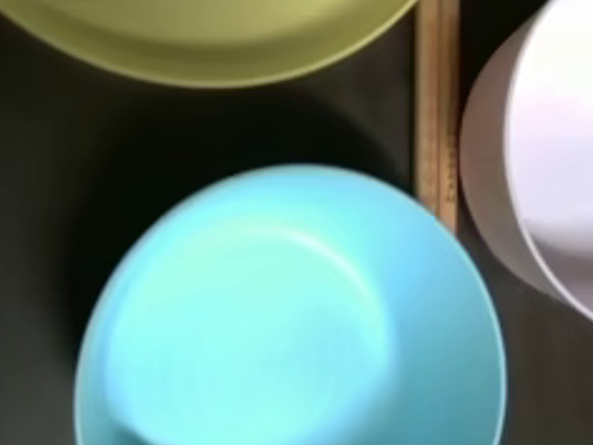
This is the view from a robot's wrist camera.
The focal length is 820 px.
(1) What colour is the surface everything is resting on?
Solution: The surface is very dark, close to black.
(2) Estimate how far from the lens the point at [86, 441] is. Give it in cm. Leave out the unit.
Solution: 20.3
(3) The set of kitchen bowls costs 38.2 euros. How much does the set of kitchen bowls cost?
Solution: 38.2 euros
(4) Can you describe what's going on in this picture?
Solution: Three rounded, bowl-like containers in different colours sit on a dark surface, seen from above, and two of them are cut off by the photo's edges. A thin strip of wood runs between them, partly hidden behind the one at the bottom.
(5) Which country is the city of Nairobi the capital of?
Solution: Nairobi is the capital of Kenya.
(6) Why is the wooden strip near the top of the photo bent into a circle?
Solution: It isn't bent into a circle; the wooden strip is straight.
